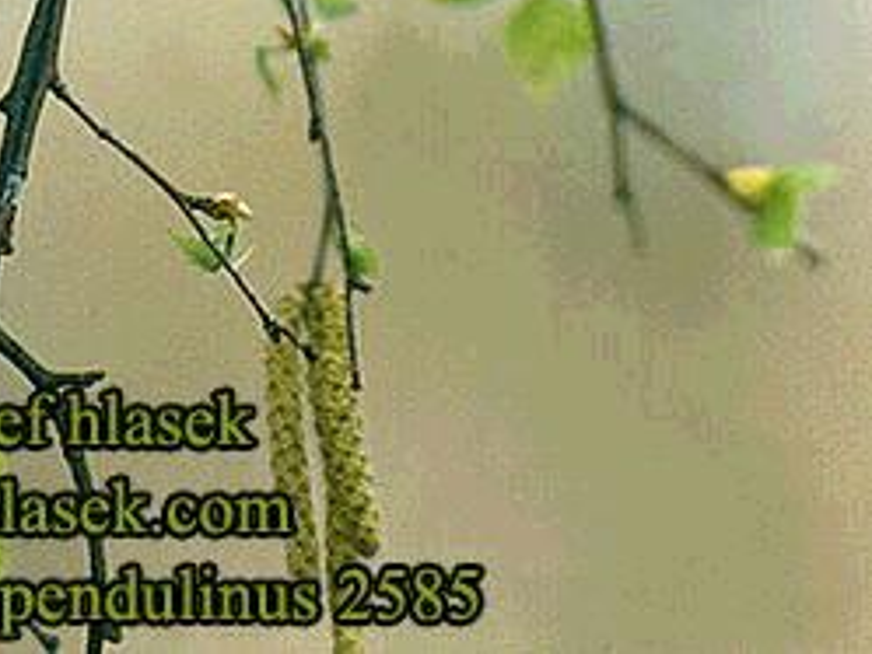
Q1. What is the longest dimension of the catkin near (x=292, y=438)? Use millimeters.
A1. about 60 mm

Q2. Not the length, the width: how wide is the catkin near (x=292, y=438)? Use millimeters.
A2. about 8 mm

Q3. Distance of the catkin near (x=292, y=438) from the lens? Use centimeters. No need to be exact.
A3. about 89 cm

